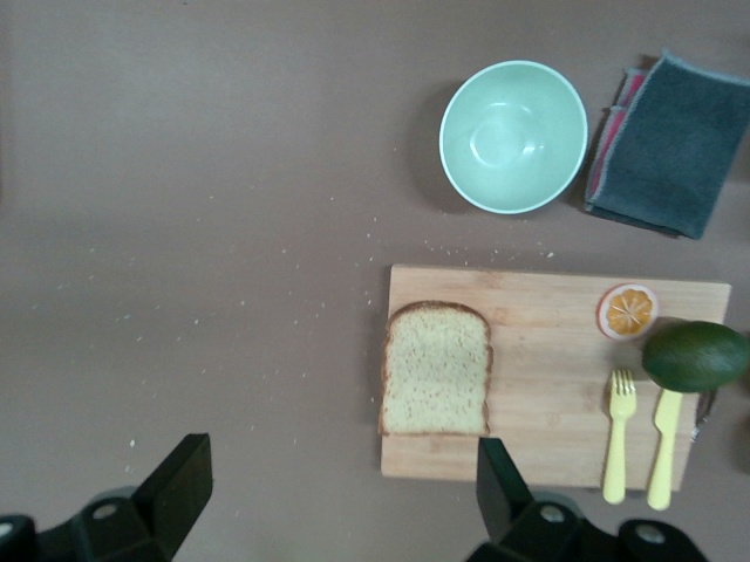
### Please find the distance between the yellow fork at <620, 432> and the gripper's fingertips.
Around 417 mm, I'd say.

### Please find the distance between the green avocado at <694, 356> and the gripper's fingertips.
Around 367 mm, I'd say.

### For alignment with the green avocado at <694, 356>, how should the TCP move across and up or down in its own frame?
Shift 289 mm to the right and 31 mm down.

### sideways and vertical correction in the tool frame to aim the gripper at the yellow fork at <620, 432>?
The alignment correction needed for the yellow fork at <620, 432> in the gripper frame is 267 mm to the right and 132 mm down.

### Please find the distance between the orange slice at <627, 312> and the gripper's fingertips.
Around 374 mm, I'd say.

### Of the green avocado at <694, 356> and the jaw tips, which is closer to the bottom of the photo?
The jaw tips are closer to the bottom edge than the green avocado at <694, 356>.

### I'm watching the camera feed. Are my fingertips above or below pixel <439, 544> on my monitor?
In the image, the fingertips are above pixel <439, 544>.

